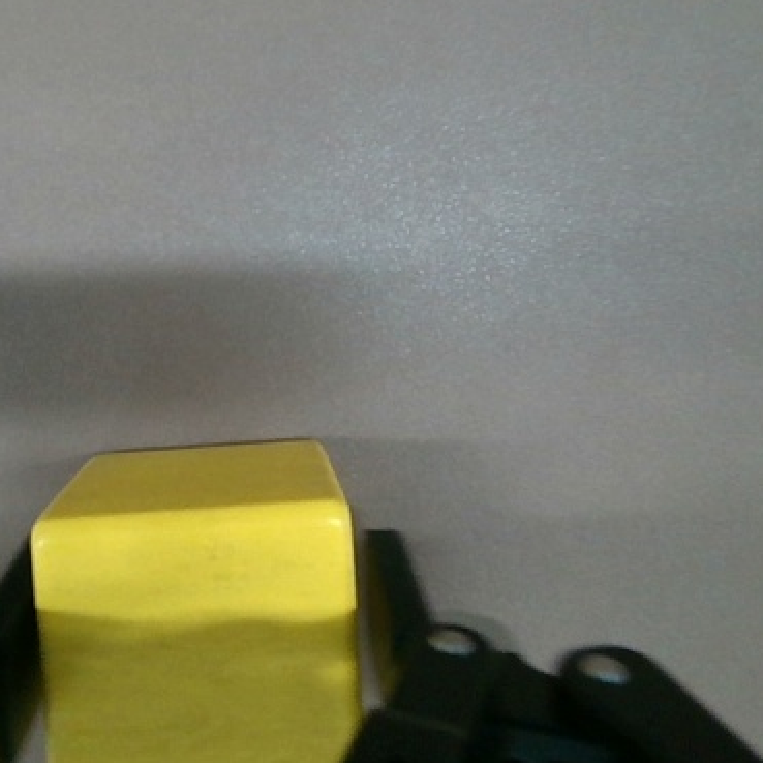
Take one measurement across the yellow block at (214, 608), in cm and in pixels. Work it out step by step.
True size ≈ 4.9 cm
Edge pixels: (41, 616), (355, 602)
Size in the image = √((355 − 41)² + (616 − 602)²) = 314 px
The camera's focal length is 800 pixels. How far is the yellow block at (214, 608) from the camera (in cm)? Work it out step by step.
Distance = focal length × true size ÷ size in the image = 800 × 4.9 ÷ 314 = 12.5 cm
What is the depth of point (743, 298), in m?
0.17
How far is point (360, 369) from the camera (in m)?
0.17
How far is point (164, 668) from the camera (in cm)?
12.3
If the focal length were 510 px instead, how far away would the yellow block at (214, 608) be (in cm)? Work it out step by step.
Distance = focal length × true size ÷ size in the image = 510 × 4.9 ÷ 314 = 8.0 cm
